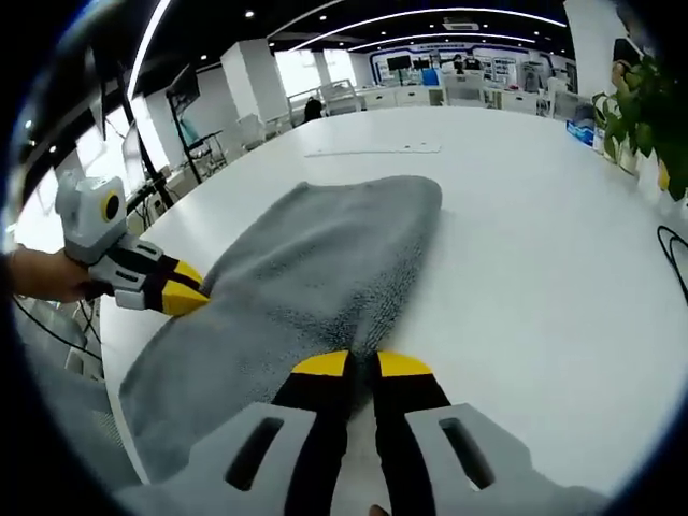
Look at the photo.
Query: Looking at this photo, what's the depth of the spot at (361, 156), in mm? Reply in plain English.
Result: From the lens, the spot at (361, 156) is about 384 millimetres away.
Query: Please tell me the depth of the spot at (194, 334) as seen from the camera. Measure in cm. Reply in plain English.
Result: From the lens, the spot at (194, 334) is about 13.8 centimetres away.
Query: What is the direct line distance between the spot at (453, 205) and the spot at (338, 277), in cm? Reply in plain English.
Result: The real-world distance between the spot at (453, 205) and the spot at (338, 277) is approximately 14.5 centimetres.
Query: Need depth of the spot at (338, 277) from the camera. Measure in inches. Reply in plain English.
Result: From the lens, the spot at (338, 277) is about 6.0 inches away.
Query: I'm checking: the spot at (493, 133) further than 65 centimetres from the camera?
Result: nope
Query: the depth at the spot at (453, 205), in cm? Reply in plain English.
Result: The range from the camera to the spot at (453, 205) is 21.7 centimetres.
